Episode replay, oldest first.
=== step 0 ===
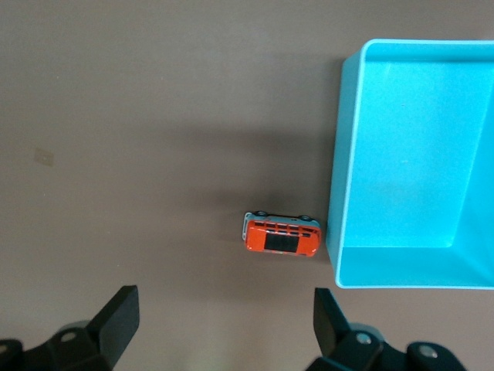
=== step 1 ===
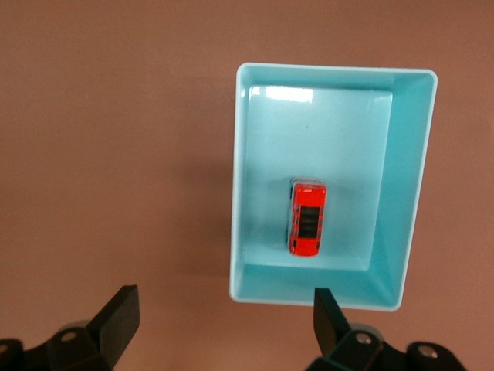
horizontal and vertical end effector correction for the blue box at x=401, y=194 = Right by 22.8 cm, up by 1.9 cm
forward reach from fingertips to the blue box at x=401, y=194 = 25.6 cm
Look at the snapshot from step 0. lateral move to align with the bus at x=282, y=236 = Right by 6.1 cm
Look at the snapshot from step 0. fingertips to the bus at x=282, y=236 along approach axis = 25.7 cm
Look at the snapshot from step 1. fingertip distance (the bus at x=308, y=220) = 29.3 cm
